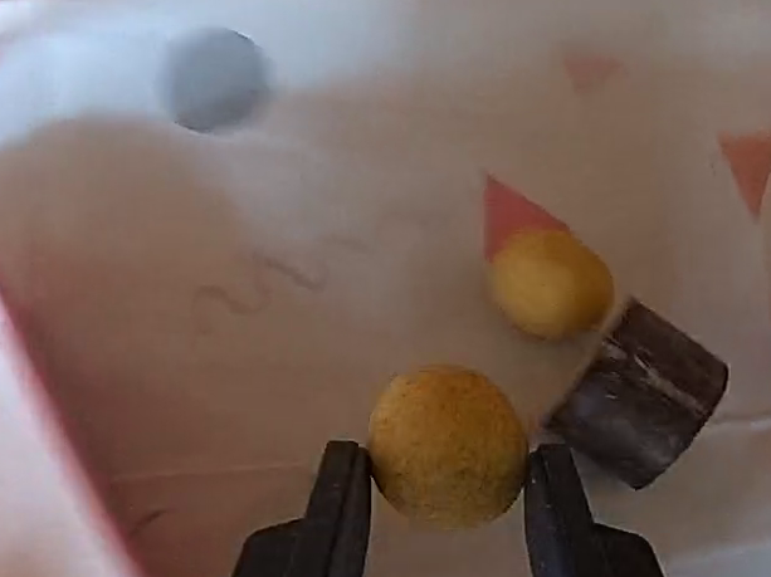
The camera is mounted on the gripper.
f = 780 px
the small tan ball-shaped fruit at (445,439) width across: 1.0 inches
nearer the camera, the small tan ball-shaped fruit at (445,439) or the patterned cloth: The small tan ball-shaped fruit
